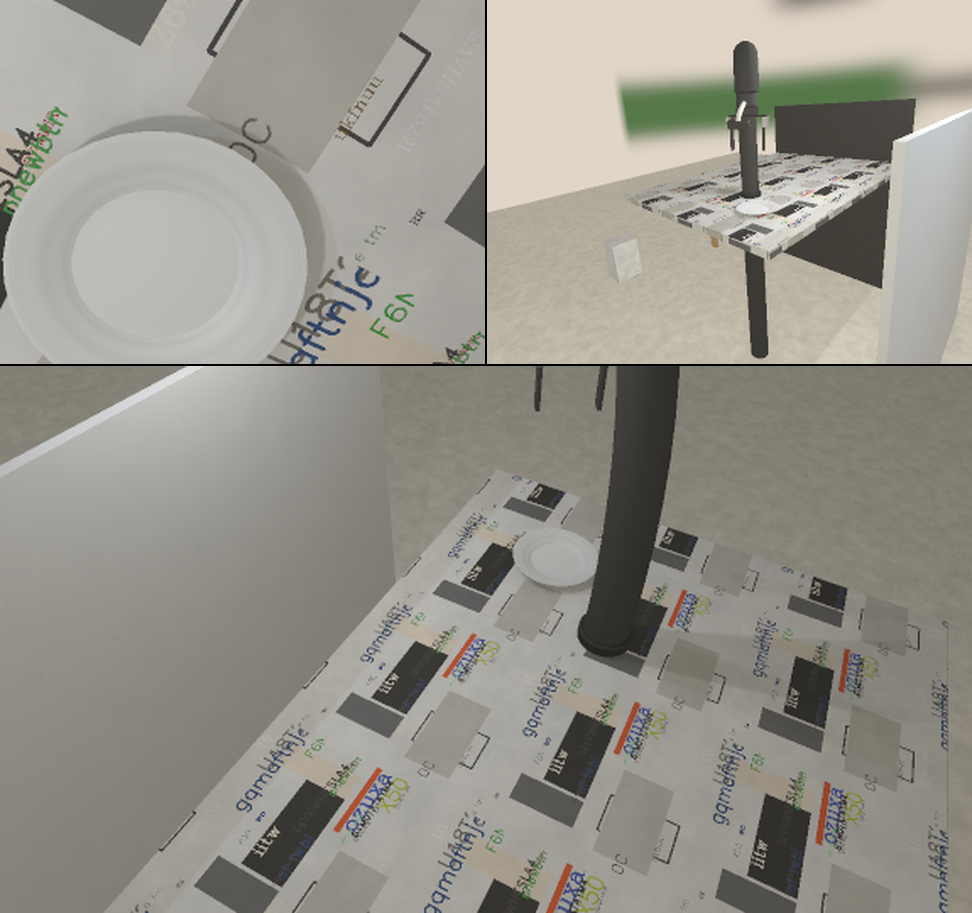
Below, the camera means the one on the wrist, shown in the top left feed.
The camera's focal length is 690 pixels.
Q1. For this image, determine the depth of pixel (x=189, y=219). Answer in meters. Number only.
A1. 0.348

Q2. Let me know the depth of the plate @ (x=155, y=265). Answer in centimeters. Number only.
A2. 35.6

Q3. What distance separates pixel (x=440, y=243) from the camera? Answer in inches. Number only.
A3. 14.7

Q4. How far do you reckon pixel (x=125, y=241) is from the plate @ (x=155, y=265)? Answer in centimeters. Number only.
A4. 2.1

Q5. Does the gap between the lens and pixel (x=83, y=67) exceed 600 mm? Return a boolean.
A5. false

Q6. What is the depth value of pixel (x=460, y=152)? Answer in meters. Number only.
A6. 0.355

